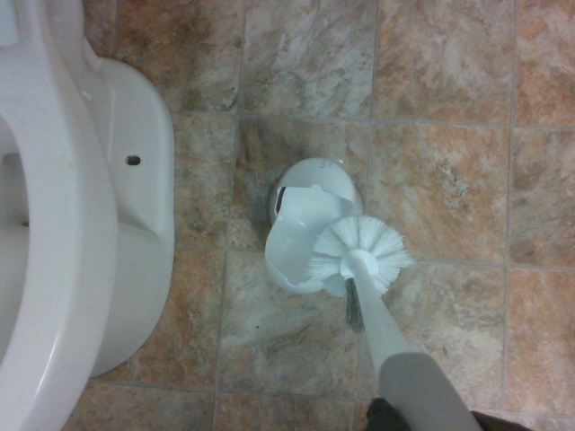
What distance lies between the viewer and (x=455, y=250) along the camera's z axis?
758 mm

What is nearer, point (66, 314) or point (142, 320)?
point (66, 314)

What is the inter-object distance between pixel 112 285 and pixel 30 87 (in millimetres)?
172

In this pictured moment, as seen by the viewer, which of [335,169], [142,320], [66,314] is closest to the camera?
[66,314]

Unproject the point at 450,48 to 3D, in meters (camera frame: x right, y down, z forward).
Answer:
(0.231, -0.231, 0.785)

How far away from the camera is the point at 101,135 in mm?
778

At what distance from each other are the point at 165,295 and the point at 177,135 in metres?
0.23

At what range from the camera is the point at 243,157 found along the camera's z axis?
0.79m

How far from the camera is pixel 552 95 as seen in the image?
2.516 feet

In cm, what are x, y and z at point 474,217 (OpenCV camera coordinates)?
(25.8, 1.0, 76.1)

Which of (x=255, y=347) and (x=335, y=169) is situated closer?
(x=335, y=169)

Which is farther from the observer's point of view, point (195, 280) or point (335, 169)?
point (195, 280)

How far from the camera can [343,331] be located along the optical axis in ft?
2.48

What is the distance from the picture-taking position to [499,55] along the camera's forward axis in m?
0.78

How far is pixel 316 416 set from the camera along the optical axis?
745 mm

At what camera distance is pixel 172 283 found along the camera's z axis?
77.8 cm

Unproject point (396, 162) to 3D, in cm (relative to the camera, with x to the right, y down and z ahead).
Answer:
(15.3, -6.9, 77.6)

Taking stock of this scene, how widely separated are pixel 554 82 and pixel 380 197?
0.949ft

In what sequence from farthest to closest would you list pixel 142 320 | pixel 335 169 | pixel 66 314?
1. pixel 142 320
2. pixel 335 169
3. pixel 66 314

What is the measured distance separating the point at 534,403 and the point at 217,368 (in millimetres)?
427

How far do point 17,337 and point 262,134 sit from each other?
466 millimetres

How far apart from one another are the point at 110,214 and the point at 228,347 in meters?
0.36

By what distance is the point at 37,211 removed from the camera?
0.43 meters
